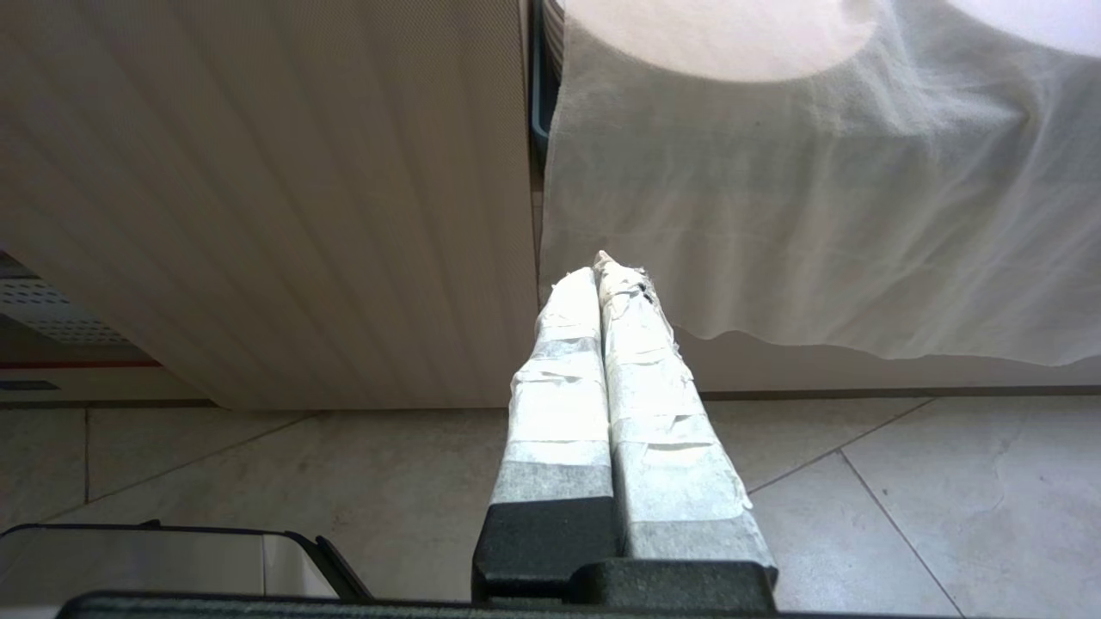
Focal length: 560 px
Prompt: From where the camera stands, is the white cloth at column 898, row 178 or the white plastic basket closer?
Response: Comparing how far the white cloth at column 898, row 178 and the white plastic basket are from the camera, the nearer is the white cloth.

